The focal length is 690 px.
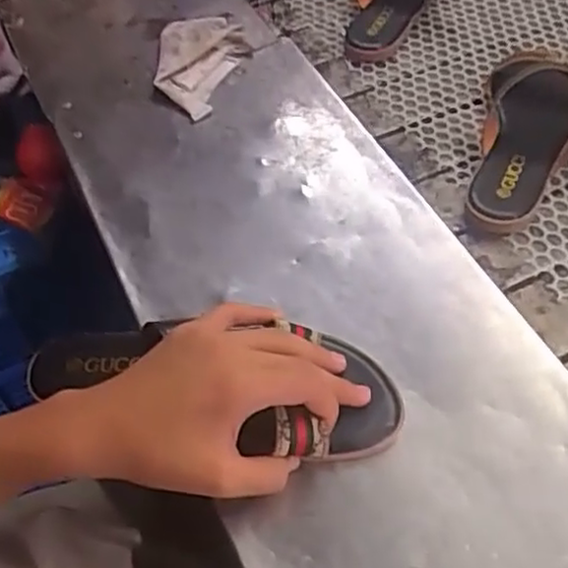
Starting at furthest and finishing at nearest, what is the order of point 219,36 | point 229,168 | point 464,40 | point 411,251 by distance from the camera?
point 464,40 > point 219,36 > point 229,168 > point 411,251

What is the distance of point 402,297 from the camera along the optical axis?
50.4 cm

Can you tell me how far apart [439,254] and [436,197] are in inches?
3.68

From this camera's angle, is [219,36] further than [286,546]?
Yes

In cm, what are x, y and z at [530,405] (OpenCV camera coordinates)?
(15.9, 7.8, 45.0)

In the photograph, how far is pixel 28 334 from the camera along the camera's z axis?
2.193 feet

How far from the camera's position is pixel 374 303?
503 mm

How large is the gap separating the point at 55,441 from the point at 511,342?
0.30 meters

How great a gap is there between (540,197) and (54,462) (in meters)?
0.43

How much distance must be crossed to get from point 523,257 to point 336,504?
259 mm

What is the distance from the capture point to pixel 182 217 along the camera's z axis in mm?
557

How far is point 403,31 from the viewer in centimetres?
71.2

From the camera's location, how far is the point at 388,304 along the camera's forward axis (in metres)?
0.50

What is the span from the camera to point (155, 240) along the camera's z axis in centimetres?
54.5

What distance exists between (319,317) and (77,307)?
25.3cm

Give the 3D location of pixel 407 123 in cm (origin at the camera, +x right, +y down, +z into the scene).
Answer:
(11.9, -15.6, 66.5)

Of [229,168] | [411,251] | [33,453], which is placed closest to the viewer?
[33,453]

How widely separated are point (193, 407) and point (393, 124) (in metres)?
0.39

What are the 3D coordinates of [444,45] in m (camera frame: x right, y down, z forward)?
(0.179, -0.266, 0.762)

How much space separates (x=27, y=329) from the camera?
2.189 feet

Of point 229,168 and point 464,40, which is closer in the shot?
point 229,168

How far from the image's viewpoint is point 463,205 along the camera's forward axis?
1.905ft

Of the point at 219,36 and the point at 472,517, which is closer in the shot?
the point at 472,517
